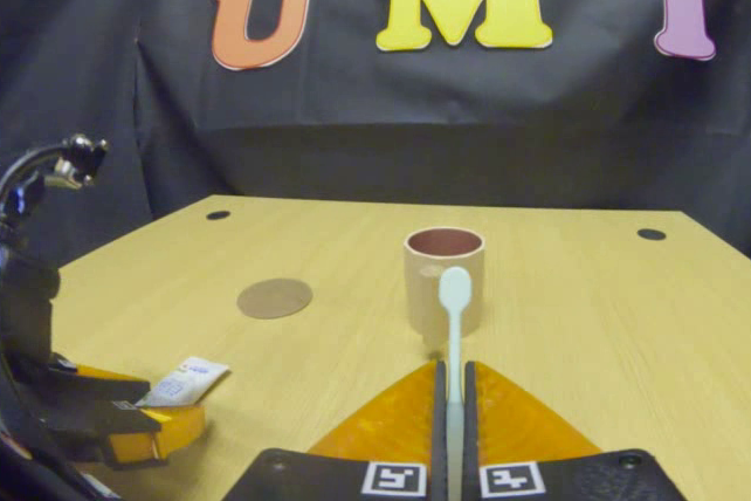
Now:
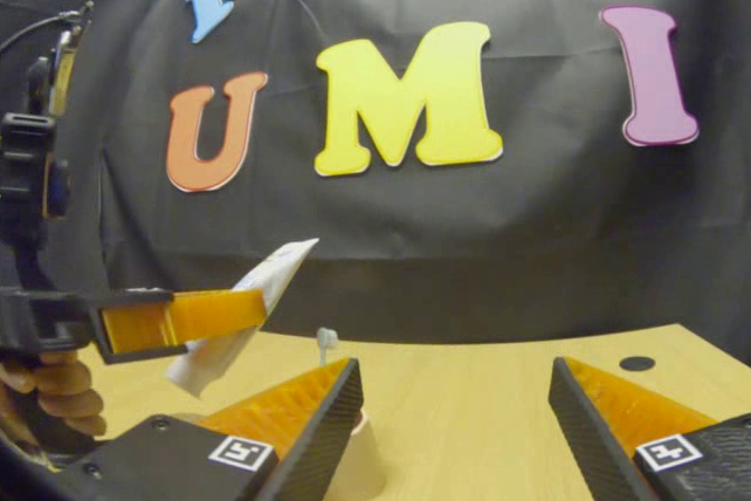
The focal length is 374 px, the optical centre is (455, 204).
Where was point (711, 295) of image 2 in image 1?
[710, 191]
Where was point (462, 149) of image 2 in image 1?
[517, 36]
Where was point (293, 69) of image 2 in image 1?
out of view
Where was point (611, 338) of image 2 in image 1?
[627, 213]
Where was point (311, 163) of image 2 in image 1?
[373, 39]
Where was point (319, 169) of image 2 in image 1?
[381, 44]
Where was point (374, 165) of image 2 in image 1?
[435, 43]
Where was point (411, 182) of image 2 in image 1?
[468, 59]
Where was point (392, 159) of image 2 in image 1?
[452, 39]
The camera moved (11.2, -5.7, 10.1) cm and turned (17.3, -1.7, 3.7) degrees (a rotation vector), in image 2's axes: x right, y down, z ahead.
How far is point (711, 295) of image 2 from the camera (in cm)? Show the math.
Same point in image 1: (710, 191)
Lens distortion: too large to triangulate
Estimated depth ≈ 55.5 cm
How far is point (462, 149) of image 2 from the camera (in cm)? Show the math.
Same point in image 1: (517, 36)
Lens distortion: too large to triangulate
Estimated depth ≈ 64.7 cm
